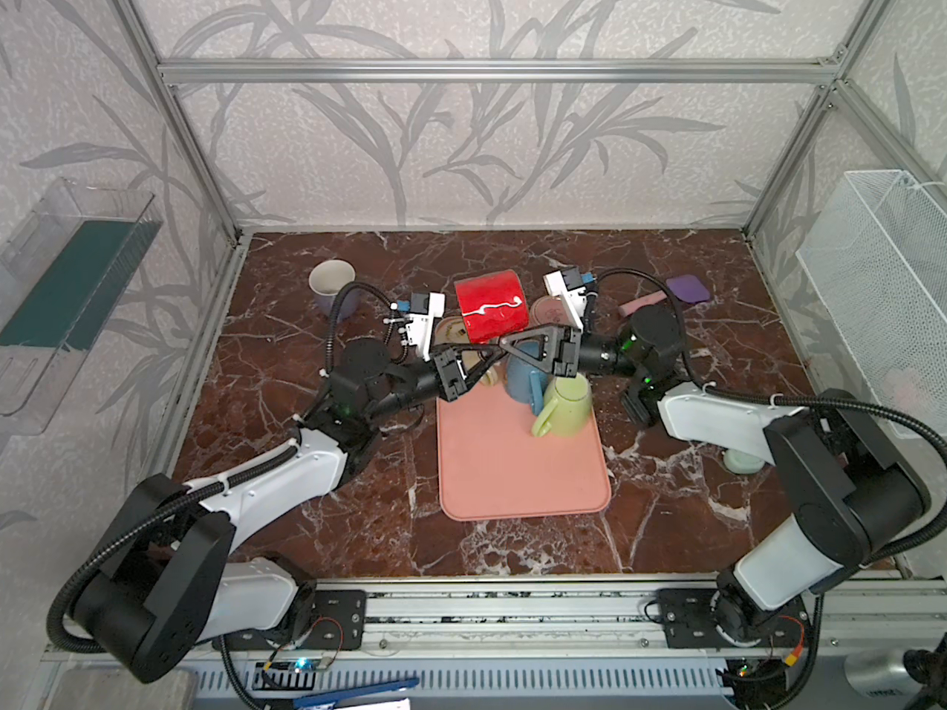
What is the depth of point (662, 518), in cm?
84.6
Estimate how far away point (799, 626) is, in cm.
74.5
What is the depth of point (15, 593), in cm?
68.8
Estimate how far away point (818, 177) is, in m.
1.071
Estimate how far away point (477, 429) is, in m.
0.924
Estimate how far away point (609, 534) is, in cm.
82.8
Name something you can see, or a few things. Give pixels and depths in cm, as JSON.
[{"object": "black clamp knob", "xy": [939, 671], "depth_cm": 59.1}, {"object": "blue handled tool", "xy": [336, 705], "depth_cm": 68.8}, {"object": "purple pink spatula", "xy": [688, 287], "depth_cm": 113.7}]
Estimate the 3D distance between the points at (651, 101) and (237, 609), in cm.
102.1
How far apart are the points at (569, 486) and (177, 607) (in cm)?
59.7
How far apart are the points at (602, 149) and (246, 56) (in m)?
0.698
